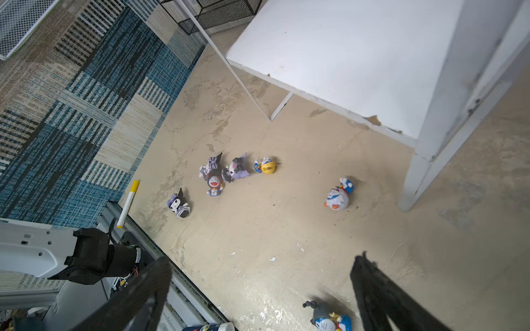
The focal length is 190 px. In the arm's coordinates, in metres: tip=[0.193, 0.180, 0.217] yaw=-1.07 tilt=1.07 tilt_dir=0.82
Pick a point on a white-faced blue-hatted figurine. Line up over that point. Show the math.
White-faced blue-hatted figurine: at (337, 199)
Spot straight below the gripper: (336, 273)
Error right in the picture ~ 0.025 m
Error up in the picture ~ 0.082 m
Picture right, in the arm's axes = (cos(yaw), sin(yaw)) = (cos(-1.07), sin(-1.07)) = (0.480, -0.877)
Picture up, in the arm's axes = (-sin(yaw), cos(yaw)) = (0.877, 0.480)
Move = error right * picture right + error up * picture up = 0.025 * (0.480, -0.877) + 0.082 * (0.877, 0.480) = (0.084, 0.017) m
Target = tip + move = (0.193, 0.180) + (0.084, 0.017) = (0.277, 0.197) m
Distance to move = sqrt(0.084**2 + 0.017**2) = 0.086 m
Lined up already (within 0.02 m)? 0.086 >= 0.02, so no
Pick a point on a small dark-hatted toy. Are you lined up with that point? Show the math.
Small dark-hatted toy: at (177, 203)
Spot straight below the gripper: (336, 273)
Error right in the picture ~ -0.316 m
Error up in the picture ~ 0.134 m
Picture right, in the arm's axes = (cos(yaw), sin(yaw)) = (cos(-1.07), sin(-1.07)) = (0.480, -0.877)
Picture up, in the arm's axes = (-sin(yaw), cos(yaw)) = (0.877, 0.480)
Move = error right * picture right + error up * picture up = -0.316 * (0.480, -0.877) + 0.134 * (0.877, 0.480) = (-0.034, 0.341) m
Target = tip + move = (0.193, 0.180) + (-0.034, 0.341) = (0.159, 0.521) m
Distance to move = sqrt((-0.034)**2 + 0.341**2) = 0.343 m
Lined up (within 0.02 m)? 0.343 >= 0.02, so no
